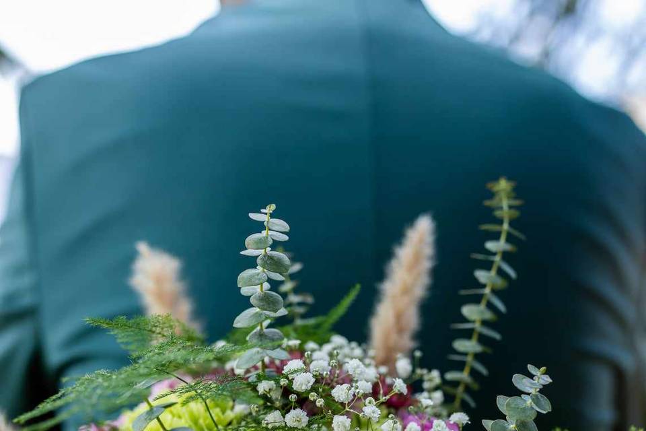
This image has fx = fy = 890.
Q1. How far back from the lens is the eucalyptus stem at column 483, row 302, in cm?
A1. 46.8 centimetres

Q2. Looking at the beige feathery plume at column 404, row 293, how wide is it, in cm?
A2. 2.3 centimetres

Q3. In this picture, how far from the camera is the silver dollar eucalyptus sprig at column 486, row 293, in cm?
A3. 46.3 centimetres

